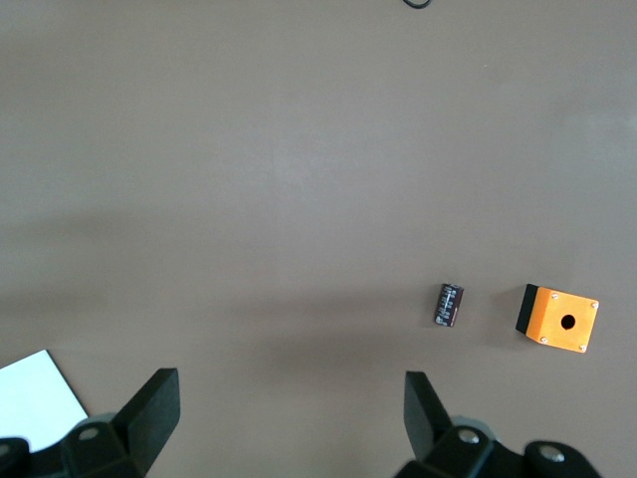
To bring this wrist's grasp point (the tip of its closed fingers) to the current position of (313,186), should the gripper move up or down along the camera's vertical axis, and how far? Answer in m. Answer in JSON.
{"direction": "up", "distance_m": 0.142}

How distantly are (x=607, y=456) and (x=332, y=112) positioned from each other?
0.703 metres

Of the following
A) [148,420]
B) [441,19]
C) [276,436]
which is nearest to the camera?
[148,420]

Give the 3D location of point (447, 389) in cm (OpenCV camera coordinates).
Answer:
(20.1, 23.8, 61.1)

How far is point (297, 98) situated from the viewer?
58.0cm

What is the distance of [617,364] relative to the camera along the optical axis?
608mm

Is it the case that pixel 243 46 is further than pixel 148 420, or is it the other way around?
pixel 243 46

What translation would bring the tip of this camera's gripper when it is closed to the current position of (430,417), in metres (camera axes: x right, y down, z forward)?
(0.044, -0.006, -0.048)

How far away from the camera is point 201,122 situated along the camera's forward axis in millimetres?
582

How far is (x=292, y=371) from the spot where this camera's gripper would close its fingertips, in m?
0.470

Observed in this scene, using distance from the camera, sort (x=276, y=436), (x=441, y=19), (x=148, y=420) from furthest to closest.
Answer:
1. (x=276, y=436)
2. (x=441, y=19)
3. (x=148, y=420)

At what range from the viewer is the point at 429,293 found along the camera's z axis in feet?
1.969

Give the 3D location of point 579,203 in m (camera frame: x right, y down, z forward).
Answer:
(0.400, -0.057, 0.591)

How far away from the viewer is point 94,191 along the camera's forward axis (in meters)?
0.589

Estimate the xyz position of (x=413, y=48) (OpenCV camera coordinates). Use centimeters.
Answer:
(13.9, -28.9, 57.5)

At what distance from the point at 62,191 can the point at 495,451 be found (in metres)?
0.674

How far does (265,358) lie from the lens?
0.608 m

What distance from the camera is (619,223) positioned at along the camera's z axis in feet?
1.944

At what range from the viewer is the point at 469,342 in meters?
0.606

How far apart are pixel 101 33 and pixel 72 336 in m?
0.468

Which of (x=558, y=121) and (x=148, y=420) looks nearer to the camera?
(x=148, y=420)

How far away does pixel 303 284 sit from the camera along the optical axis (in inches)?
23.59

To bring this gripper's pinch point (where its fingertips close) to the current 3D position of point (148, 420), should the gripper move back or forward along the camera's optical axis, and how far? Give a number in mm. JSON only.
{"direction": "back", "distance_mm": 41}

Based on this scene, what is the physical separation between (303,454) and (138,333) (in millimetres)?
327

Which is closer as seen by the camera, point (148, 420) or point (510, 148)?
point (148, 420)

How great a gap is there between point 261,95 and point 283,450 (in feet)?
1.840

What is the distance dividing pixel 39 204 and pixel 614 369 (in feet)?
3.089
